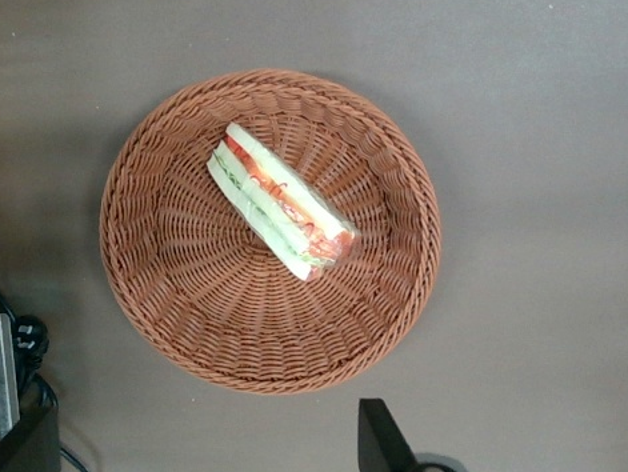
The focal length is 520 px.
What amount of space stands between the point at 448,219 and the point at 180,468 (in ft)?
1.33

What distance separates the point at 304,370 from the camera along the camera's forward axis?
0.49m

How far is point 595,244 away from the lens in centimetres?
50.2

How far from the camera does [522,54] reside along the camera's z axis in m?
0.45

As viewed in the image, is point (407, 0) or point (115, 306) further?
point (115, 306)

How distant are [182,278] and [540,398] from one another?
389mm

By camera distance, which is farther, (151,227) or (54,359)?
(54,359)

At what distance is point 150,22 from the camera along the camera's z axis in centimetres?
43.4

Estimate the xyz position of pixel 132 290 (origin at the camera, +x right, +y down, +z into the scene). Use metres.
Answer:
(-0.164, 0.049, 0.460)

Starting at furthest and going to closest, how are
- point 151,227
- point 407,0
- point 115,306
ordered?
point 115,306 > point 151,227 > point 407,0

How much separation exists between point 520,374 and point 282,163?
0.34m

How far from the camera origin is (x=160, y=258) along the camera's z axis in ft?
1.59

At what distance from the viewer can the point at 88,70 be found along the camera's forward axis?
17.52 inches

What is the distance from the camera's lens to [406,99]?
1.500 ft

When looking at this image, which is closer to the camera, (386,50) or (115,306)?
(386,50)

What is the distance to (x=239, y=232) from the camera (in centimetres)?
47.4

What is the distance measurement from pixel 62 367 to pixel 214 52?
36.7 centimetres

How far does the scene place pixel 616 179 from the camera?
0.48 meters

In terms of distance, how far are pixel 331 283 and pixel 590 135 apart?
265 millimetres

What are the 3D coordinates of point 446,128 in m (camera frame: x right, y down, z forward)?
(0.117, -0.096, 0.466)

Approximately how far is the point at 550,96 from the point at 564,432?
1.159ft

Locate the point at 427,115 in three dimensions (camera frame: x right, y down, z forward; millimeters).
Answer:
(100, -107, 462)

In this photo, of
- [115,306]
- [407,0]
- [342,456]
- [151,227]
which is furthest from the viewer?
[342,456]
